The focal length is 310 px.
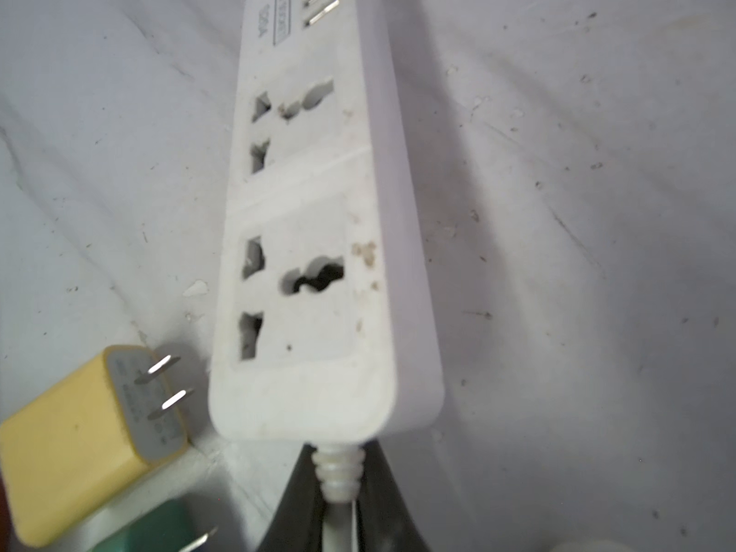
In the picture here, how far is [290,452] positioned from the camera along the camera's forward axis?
0.361 ft

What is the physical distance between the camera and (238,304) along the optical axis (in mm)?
85

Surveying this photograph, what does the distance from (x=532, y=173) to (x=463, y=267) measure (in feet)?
0.146

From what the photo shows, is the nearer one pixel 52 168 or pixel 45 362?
pixel 45 362

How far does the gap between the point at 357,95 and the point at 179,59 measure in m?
0.131

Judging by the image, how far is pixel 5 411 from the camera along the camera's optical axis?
0.118 m

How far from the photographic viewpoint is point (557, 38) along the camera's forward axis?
0.139 m

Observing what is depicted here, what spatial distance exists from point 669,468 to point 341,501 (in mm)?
102

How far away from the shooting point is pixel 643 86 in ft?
0.431

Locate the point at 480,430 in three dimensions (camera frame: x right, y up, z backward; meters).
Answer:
(0.037, -0.048, -0.108)

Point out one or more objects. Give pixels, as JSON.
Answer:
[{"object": "ribbed cord sleeve", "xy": [337, 470]}]

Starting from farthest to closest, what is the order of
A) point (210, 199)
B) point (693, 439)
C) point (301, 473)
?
point (210, 199) → point (693, 439) → point (301, 473)

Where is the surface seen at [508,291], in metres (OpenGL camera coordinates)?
(0.050, -0.005, -0.117)

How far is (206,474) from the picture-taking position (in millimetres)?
110

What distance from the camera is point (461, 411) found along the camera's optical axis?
0.110 metres

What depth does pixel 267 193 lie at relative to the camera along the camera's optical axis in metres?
0.091

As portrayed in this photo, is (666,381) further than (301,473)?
Yes

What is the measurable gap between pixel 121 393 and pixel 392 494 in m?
0.091
